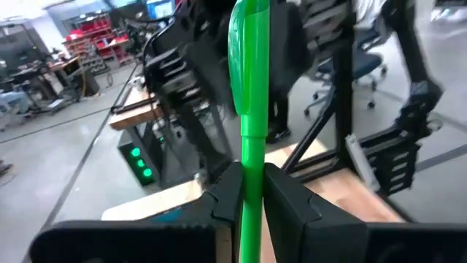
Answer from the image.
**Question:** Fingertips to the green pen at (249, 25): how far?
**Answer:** Close to 6.3 centimeters.

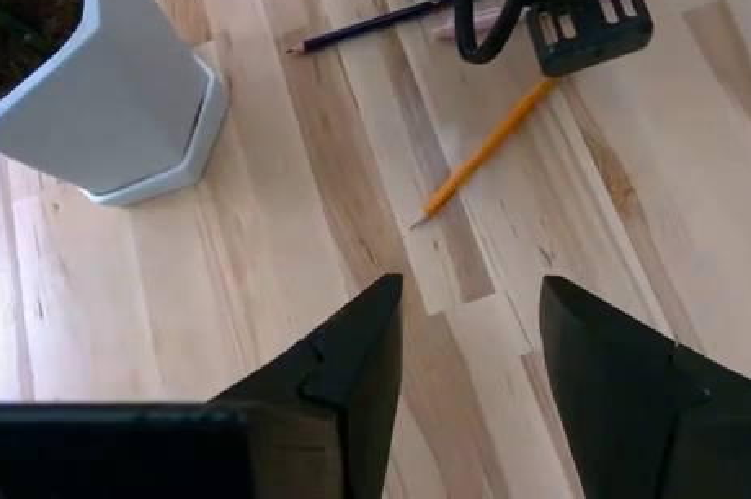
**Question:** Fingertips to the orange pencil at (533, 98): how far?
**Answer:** Close to 26.9 centimeters.

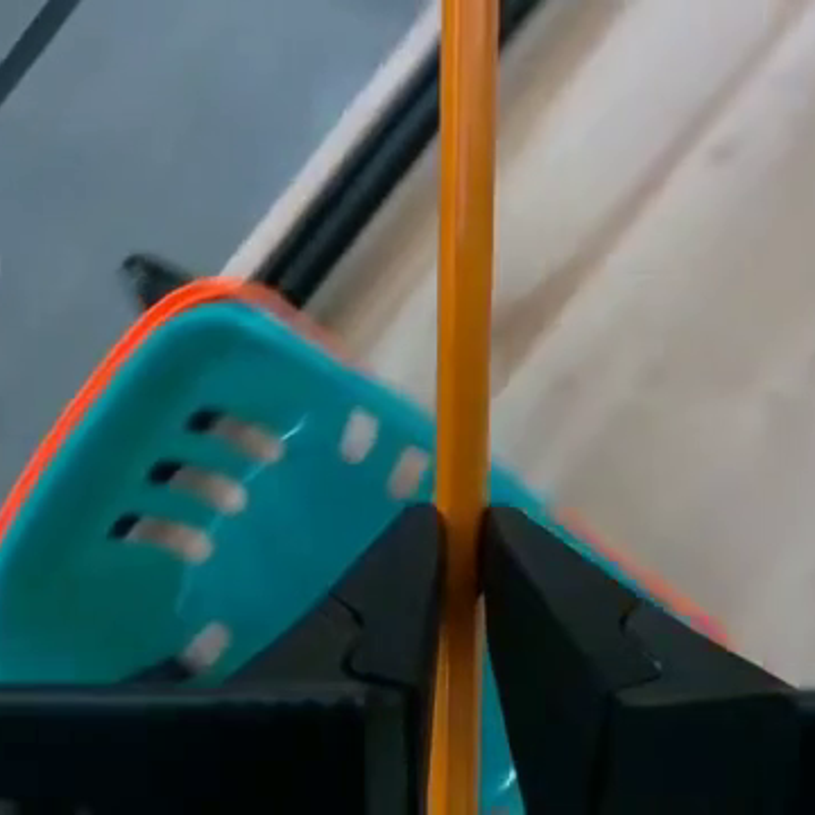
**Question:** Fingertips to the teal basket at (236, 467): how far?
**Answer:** Close to 23.1 centimeters.

